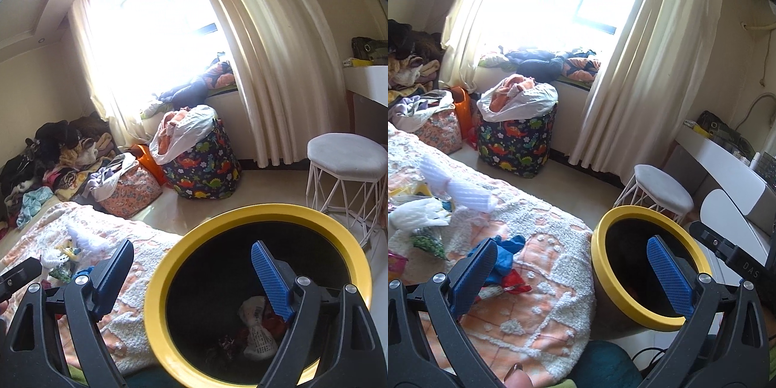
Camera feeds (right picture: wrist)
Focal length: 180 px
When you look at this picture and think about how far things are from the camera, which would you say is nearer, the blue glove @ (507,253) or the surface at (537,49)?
blue glove @ (507,253)
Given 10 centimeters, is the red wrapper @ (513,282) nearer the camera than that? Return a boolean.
false
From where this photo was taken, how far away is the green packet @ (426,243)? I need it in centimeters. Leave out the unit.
14.1
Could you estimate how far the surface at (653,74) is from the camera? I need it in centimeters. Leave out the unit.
98.3
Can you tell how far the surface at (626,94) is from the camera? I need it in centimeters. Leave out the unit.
105.0
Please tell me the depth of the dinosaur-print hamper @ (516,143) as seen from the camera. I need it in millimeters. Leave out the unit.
1014
